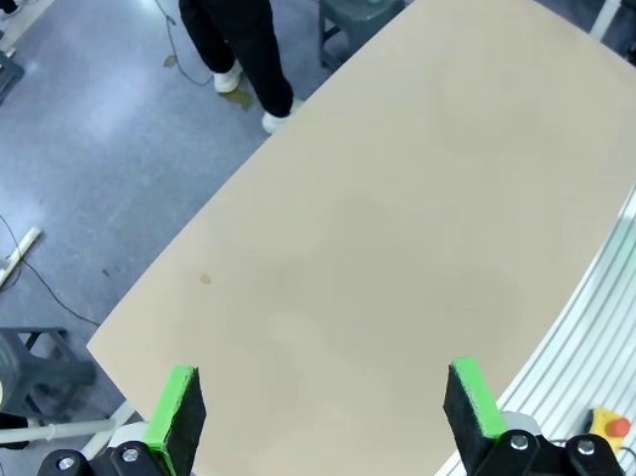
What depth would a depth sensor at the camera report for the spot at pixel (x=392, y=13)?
Somewhere near 1507 millimeters.
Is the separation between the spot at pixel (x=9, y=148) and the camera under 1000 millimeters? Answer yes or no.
No
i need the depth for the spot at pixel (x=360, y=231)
Estimated at 733 millimeters.
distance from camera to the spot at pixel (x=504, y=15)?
Somewhere near 840 millimeters.
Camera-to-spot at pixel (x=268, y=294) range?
Approximately 722 millimeters.
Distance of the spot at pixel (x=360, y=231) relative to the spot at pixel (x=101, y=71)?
roughly 2170 millimeters
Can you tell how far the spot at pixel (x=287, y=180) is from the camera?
About 780 millimeters from the camera.
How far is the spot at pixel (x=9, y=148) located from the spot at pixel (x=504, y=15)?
Close to 2598 millimeters.
